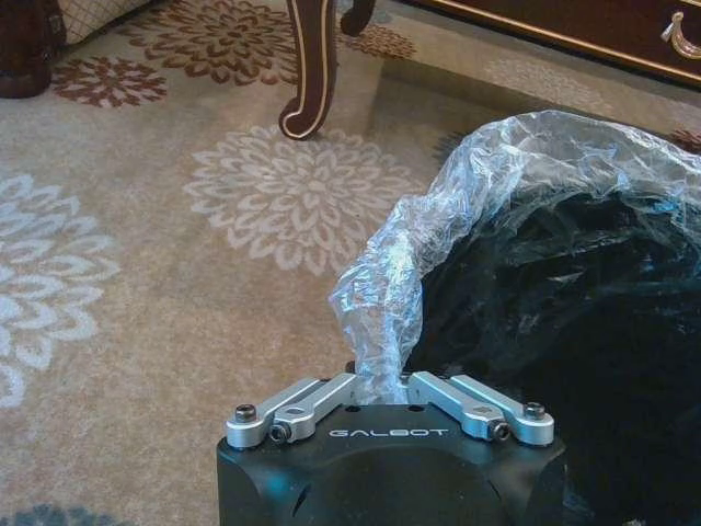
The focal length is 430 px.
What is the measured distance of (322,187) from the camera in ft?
2.680

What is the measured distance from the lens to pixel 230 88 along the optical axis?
3.276 feet

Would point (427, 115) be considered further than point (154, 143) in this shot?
Yes

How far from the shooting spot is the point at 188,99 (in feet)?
3.049

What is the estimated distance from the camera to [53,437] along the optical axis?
1.433 ft

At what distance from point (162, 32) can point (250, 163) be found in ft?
1.949

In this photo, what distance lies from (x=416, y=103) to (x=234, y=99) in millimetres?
482

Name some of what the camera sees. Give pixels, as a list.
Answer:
- translucent liner (385, 307)

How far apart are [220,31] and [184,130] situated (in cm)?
53.5

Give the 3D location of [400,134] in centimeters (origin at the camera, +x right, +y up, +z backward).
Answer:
(11.2, 31.8, -102.3)

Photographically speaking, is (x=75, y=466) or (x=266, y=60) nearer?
(x=75, y=466)

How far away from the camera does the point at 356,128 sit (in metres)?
0.998

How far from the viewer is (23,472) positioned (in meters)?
0.412

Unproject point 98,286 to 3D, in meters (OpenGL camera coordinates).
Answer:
(-0.337, -0.023, -0.569)

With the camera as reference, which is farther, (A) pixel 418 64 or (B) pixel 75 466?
(A) pixel 418 64

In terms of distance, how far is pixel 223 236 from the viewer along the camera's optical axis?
26.69 inches

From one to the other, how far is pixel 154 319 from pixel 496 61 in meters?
1.499

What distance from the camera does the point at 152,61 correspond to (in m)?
1.005
